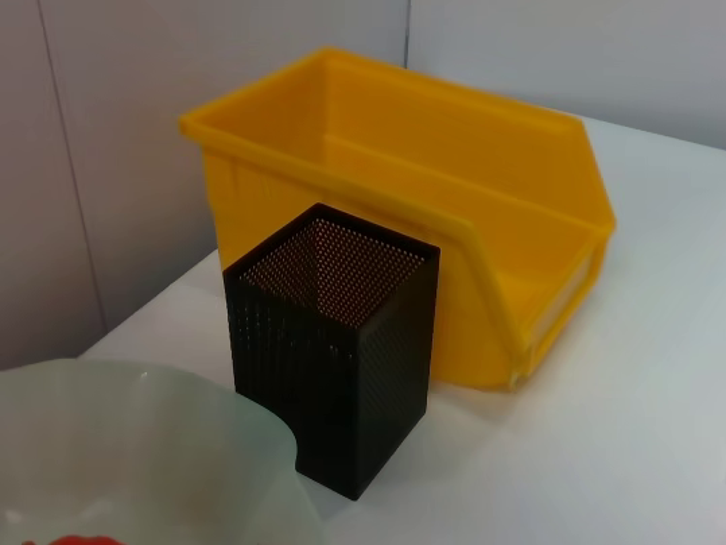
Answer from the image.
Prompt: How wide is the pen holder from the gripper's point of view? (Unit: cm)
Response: 9.9

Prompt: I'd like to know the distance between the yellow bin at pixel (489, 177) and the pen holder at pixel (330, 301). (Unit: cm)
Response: 14.6

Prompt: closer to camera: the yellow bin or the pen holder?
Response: pen holder

